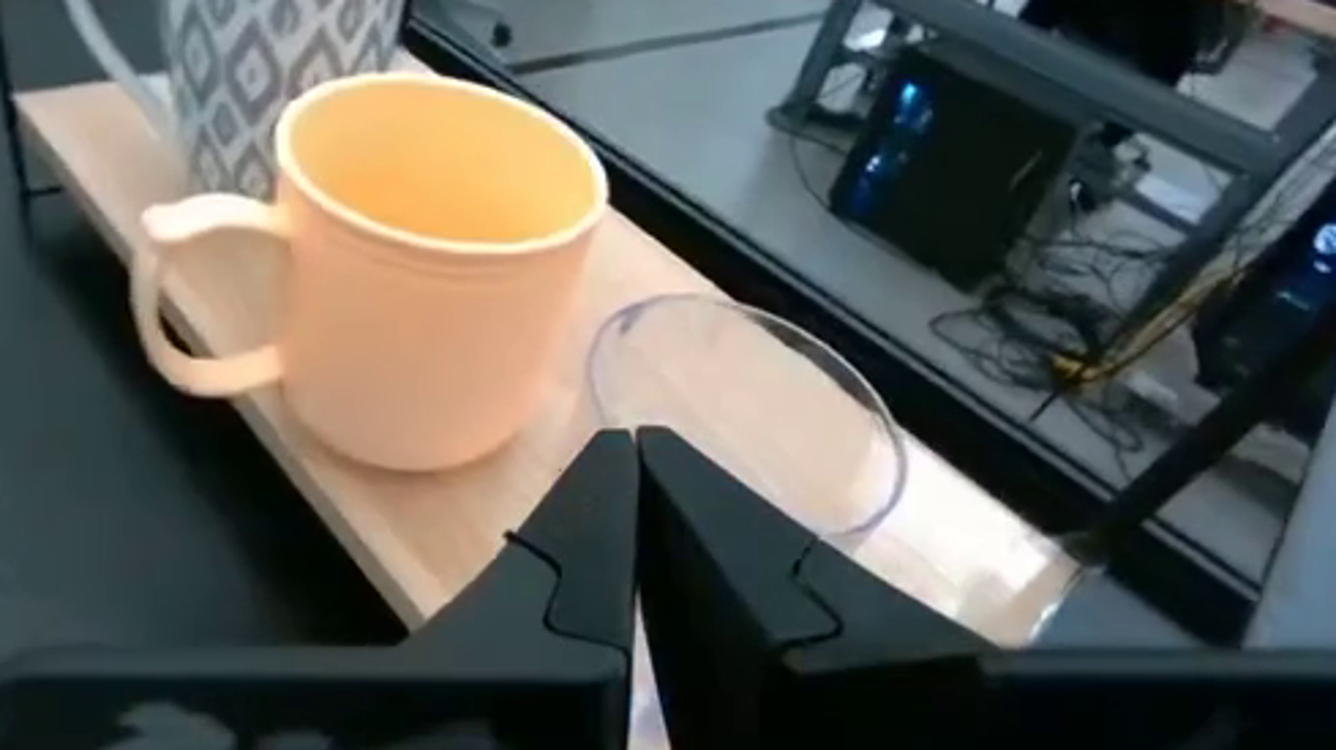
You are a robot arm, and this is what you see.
Jaw opening for the orange-yellow mug at pixel column 434, row 211? I need it in mm.
Around 95 millimetres, I'd say.
From the camera, how far is the orange-yellow mug at pixel column 434, row 211? I need it in mm.
It's 265 millimetres away.
Tell me the distance between the handle at pixel column 216, row 377 and the orange-yellow mug at pixel column 434, row 211. I need it in mm.
I get 78 millimetres.
The handle at pixel column 216, row 377 — depth? I need it in mm.
Roughly 237 millimetres from the viewpoint.
